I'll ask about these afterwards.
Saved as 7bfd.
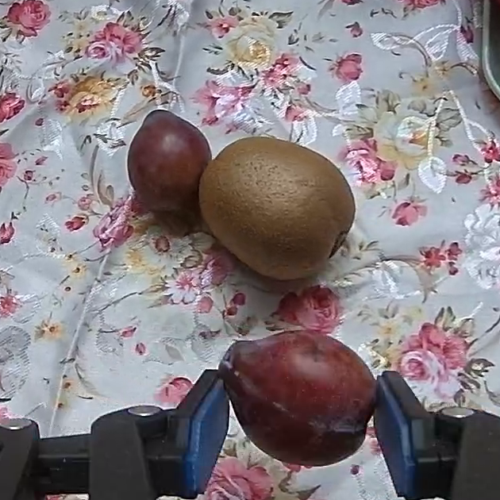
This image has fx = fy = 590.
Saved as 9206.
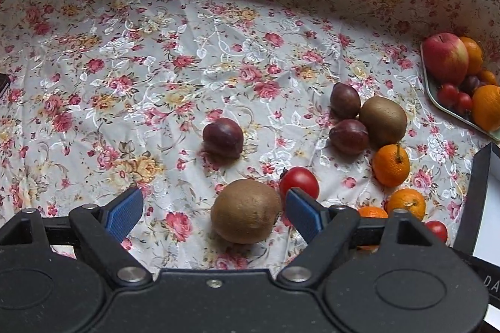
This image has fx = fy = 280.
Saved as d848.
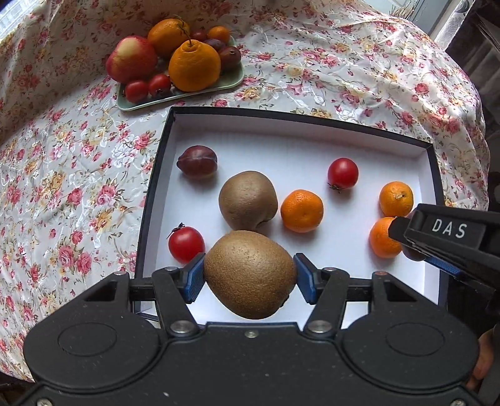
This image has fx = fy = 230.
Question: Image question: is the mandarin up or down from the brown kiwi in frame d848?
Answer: Up

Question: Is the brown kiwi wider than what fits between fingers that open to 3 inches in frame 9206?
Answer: No

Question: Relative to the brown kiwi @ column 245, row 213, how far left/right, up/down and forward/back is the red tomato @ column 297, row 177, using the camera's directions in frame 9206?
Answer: 1.9 inches right, 0.8 inches up, 1.2 inches forward

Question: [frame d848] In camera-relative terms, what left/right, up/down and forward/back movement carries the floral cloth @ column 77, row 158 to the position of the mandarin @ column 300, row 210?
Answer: 11.1 inches right, 2.7 inches down, 1.7 inches back

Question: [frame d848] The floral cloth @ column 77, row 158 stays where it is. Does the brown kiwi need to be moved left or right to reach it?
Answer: Left

